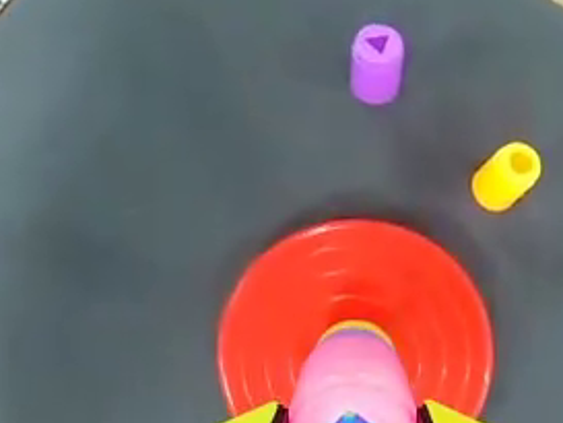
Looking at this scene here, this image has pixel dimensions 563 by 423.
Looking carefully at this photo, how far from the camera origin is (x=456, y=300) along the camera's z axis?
0.774 feet

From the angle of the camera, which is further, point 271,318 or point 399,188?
point 399,188

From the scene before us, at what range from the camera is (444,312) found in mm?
235

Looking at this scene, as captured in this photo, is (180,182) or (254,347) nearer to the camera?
(254,347)

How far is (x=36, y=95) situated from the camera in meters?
0.361

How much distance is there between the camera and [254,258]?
28.7cm

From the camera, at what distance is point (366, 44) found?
0.252 meters

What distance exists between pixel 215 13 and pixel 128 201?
16.8 cm

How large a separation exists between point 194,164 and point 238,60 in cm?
8.7

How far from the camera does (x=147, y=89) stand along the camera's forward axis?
334 mm

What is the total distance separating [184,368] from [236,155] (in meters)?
0.150

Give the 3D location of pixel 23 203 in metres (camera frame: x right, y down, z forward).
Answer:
(-0.229, -0.012, 0.337)

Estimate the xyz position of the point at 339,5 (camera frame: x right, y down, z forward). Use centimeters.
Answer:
(4.0, -16.6, 32.1)

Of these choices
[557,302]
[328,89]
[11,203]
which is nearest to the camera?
[557,302]

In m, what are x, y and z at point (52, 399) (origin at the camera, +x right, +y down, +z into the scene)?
(-0.192, 0.142, 0.295)

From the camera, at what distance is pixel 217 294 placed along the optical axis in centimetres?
28.6

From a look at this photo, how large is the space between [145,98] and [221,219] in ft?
0.408

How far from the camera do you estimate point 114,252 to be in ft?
1.010

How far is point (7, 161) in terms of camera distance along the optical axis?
35.1cm

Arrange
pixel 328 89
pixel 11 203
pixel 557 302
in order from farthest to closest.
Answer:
pixel 11 203 > pixel 328 89 > pixel 557 302

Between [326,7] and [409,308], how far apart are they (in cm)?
23.9

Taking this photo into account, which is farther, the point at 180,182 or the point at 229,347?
the point at 180,182

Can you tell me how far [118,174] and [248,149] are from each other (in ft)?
0.345
